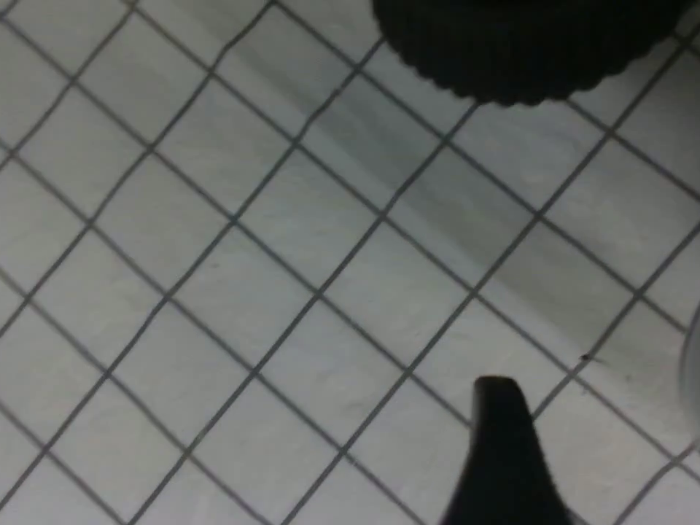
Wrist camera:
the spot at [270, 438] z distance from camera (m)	0.25
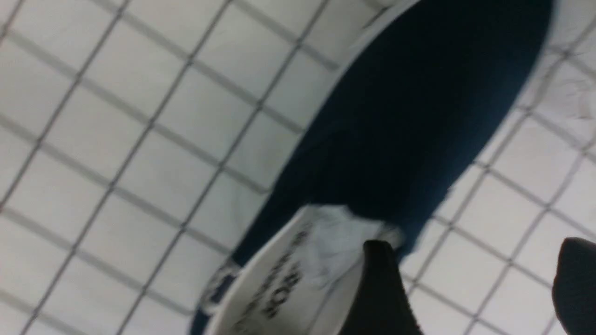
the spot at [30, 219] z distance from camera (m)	0.23
